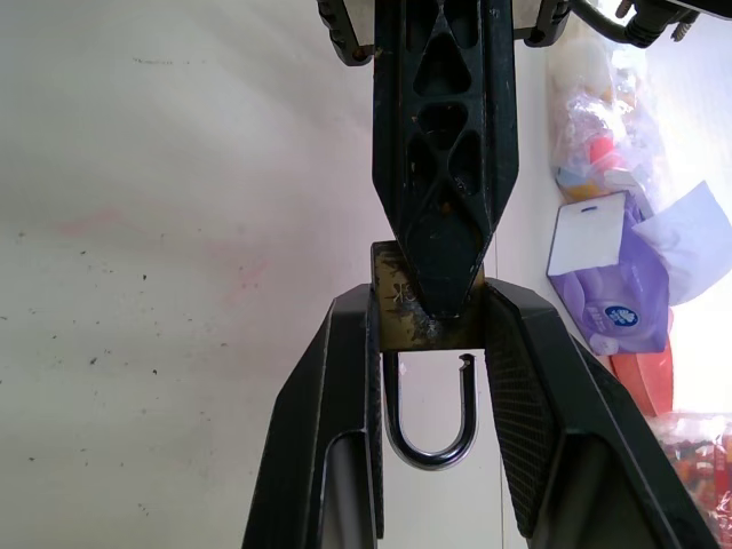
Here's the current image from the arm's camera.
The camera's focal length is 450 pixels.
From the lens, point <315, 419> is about 2.4 inches away.
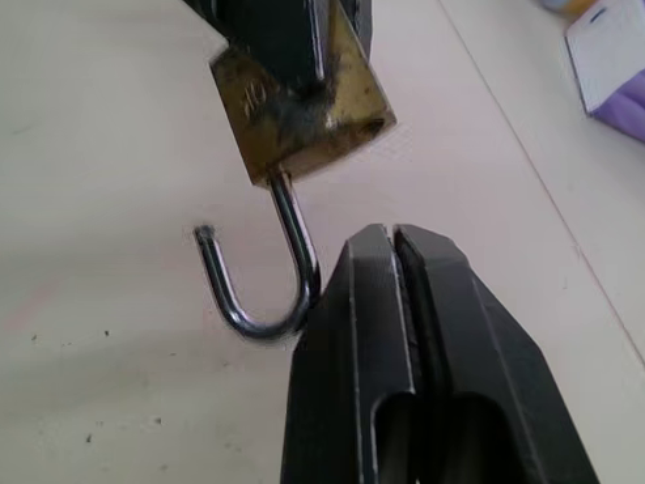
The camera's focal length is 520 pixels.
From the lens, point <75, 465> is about 5.3 inches away.
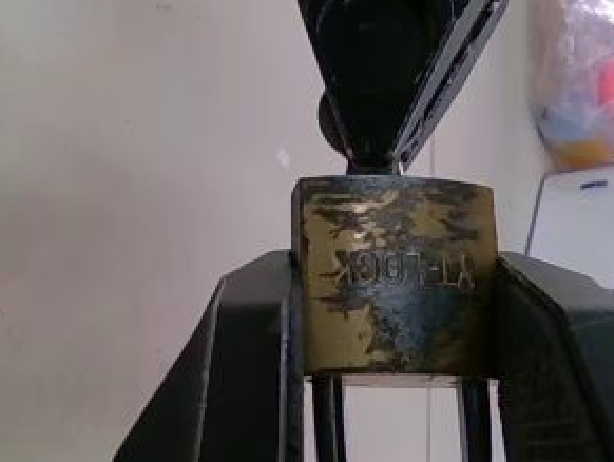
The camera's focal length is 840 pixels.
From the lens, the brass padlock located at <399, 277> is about 3.8 inches away.
